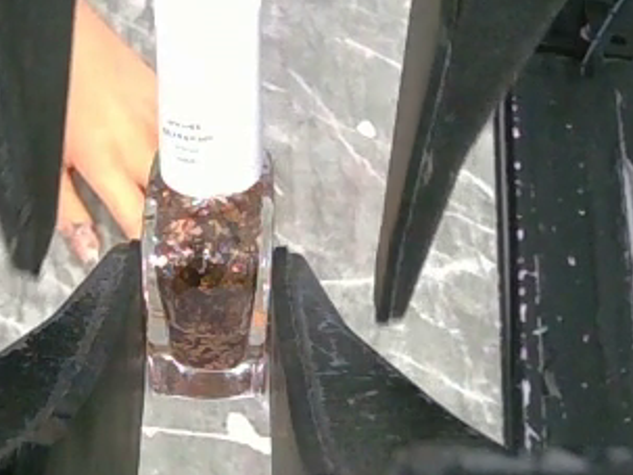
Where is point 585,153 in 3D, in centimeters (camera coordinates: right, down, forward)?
(15.0, -4.8, 51.6)

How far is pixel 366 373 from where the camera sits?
0.337 feet

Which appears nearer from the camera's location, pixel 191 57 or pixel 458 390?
pixel 191 57

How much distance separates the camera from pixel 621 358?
0.476 metres

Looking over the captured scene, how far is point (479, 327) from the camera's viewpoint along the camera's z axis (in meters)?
0.473

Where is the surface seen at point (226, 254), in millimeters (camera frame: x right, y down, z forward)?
(-13, 2, 131)

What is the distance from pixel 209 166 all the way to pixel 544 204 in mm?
399

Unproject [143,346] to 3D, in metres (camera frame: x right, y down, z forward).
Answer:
(-0.025, 0.016, 0.131)

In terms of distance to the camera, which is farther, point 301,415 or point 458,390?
point 458,390

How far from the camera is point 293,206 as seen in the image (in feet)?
1.571

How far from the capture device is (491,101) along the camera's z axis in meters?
0.144

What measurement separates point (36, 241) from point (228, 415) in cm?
28.1

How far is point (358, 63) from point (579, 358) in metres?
0.199

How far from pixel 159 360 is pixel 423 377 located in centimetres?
33.2

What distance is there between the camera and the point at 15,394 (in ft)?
0.279

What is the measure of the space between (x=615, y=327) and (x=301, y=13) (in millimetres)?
243

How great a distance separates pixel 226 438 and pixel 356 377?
34.4cm

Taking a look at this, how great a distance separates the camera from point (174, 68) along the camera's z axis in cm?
12.2

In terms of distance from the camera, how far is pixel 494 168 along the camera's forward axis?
1.666 ft

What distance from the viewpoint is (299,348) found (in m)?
0.110

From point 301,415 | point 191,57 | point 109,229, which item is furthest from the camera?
point 109,229

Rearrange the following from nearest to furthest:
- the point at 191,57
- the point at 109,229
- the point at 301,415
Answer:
the point at 301,415 → the point at 191,57 → the point at 109,229

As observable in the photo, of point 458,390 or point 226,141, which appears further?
point 458,390
